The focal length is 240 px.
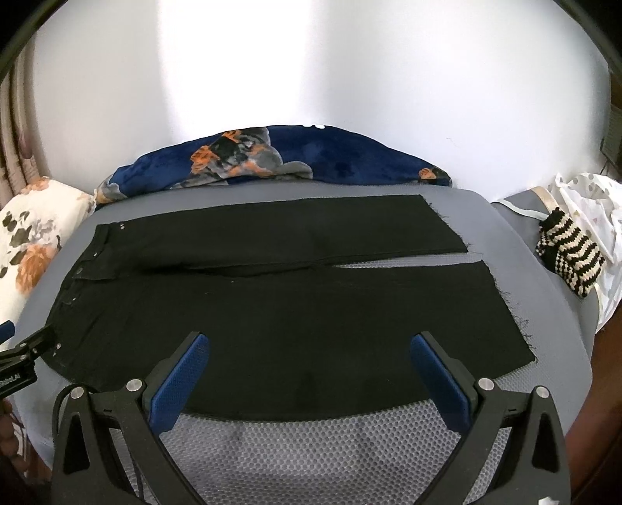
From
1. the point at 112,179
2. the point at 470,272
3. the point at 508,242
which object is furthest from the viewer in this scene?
the point at 112,179

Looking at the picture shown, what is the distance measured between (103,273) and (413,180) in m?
0.688

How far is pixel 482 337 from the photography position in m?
0.236

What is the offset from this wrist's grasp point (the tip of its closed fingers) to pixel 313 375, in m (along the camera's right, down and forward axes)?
(0.002, 0.074, 0.091)

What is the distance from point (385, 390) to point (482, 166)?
28.55 inches

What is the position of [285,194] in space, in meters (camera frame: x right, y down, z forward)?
(-0.051, -0.145, 0.487)

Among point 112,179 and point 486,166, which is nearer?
point 112,179

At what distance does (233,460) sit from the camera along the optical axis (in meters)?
0.151

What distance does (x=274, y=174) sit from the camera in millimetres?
519

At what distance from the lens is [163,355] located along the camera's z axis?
0.745 ft

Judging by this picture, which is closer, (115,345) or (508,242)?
(115,345)

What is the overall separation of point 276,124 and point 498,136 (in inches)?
26.07

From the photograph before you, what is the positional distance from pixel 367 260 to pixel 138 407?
32.5cm

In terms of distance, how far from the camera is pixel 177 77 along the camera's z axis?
41.1 centimetres

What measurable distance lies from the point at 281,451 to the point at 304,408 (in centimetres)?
4.9

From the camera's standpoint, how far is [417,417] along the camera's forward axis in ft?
0.590

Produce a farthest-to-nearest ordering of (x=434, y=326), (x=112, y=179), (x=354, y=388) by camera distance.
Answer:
1. (x=112, y=179)
2. (x=434, y=326)
3. (x=354, y=388)

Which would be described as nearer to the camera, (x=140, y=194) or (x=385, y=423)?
(x=385, y=423)

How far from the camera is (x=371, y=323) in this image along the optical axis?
26.3 centimetres

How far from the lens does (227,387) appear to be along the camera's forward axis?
0.206m

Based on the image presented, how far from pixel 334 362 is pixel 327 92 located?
22.31 inches

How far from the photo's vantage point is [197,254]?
32.1 centimetres

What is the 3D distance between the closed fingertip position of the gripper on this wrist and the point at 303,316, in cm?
14.5

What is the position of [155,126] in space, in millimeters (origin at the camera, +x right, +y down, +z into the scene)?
(-438, -389, 493)

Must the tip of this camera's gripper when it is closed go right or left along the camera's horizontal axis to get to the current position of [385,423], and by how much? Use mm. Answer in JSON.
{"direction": "right", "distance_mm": 69}

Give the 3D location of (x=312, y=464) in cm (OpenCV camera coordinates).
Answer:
(0.2, 17.4, 15.3)

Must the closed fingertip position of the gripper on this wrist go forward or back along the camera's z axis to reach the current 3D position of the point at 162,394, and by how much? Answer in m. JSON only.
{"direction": "back", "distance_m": 0.066}
